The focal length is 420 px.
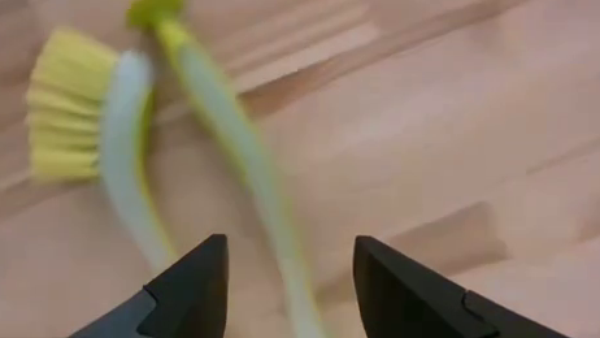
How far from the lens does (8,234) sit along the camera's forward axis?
19.2 cm

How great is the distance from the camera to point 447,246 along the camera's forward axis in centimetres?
22.0

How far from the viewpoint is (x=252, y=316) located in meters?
0.206

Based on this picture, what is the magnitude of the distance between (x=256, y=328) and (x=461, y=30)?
183 millimetres

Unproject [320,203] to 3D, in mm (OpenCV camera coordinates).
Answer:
(9, 17, 212)

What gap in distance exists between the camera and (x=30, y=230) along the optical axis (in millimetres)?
193

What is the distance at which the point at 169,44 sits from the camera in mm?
191

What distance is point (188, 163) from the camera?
205 millimetres

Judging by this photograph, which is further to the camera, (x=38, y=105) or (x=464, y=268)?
(x=464, y=268)

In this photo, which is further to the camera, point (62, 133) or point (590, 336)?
point (590, 336)

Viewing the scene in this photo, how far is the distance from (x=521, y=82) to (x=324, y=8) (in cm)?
10.8

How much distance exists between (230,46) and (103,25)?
0.210ft

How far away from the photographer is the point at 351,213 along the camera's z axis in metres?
0.214

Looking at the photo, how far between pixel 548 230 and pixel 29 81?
273 millimetres

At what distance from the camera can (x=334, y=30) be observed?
0.710ft

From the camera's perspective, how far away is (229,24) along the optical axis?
0.688 ft

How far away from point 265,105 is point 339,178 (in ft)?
0.170

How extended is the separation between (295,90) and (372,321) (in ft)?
0.464

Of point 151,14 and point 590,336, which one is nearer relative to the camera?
point 151,14

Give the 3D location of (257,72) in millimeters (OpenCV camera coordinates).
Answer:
(-22, -48, 211)

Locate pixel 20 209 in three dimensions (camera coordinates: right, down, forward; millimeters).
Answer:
(-138, 20, 193)
